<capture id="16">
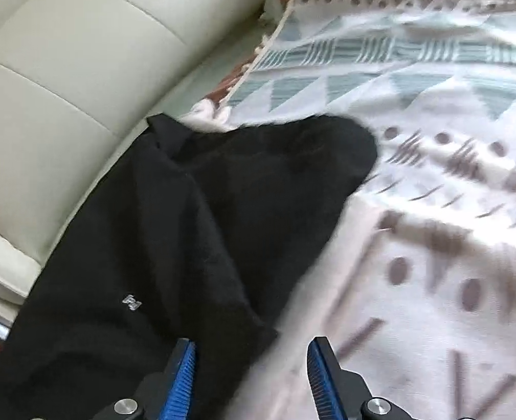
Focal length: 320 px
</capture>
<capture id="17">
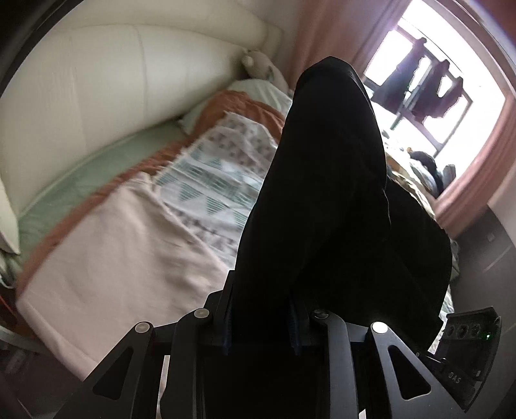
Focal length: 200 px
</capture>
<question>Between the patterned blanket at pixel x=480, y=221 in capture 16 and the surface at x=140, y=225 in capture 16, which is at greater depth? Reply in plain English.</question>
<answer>Between the patterned blanket at pixel x=480, y=221 in capture 16 and the surface at x=140, y=225 in capture 16, the greater distance from the camera belongs to the surface at x=140, y=225 in capture 16.</answer>
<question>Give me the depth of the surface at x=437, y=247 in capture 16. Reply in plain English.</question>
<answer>From the lens, the surface at x=437, y=247 in capture 16 is about 156 mm away.</answer>
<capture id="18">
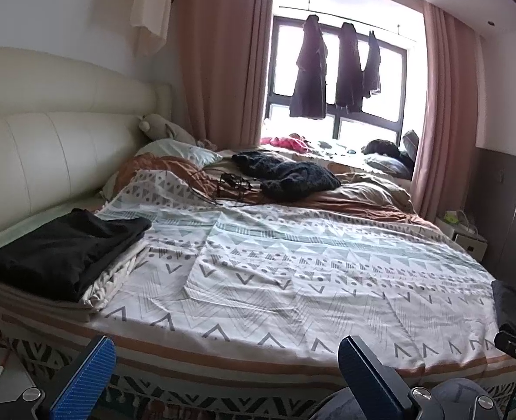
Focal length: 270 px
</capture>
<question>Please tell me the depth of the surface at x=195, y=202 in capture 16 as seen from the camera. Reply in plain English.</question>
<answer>The range from the camera to the surface at x=195, y=202 in capture 16 is 182 mm.</answer>
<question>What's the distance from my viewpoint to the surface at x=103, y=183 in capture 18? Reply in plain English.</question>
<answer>As far as I can tell, the surface at x=103, y=183 in capture 18 is 1108 mm from the camera.</answer>
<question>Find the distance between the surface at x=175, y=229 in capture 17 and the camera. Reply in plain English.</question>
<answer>The camera is separated from the surface at x=175, y=229 in capture 17 by 356 mm.</answer>
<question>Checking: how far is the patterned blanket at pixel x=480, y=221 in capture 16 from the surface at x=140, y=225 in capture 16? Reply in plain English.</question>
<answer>The straight-line distance between the patterned blanket at pixel x=480, y=221 in capture 16 and the surface at x=140, y=225 in capture 16 is 204 mm.</answer>
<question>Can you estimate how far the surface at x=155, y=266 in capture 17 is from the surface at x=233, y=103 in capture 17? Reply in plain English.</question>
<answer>The straight-line distance between the surface at x=233, y=103 in capture 17 and the surface at x=155, y=266 in capture 17 is 688 mm.</answer>
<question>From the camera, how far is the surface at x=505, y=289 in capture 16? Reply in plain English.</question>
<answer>The camera depth at the surface at x=505, y=289 in capture 16 is 118 mm.</answer>
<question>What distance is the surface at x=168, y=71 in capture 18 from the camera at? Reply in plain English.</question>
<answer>From where the picture was taken, the surface at x=168, y=71 in capture 18 is about 1802 mm away.</answer>
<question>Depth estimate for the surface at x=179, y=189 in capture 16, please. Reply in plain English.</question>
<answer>In camera coordinates, the surface at x=179, y=189 in capture 16 has a depth of 193 mm.</answer>
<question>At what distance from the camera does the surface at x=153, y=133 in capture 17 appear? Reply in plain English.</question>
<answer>The surface at x=153, y=133 in capture 17 is at a depth of 583 mm.</answer>
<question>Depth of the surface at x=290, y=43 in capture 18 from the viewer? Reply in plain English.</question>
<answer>From where the picture was taken, the surface at x=290, y=43 in capture 18 is about 2567 mm away.</answer>
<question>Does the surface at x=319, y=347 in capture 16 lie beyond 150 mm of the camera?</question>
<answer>No.</answer>
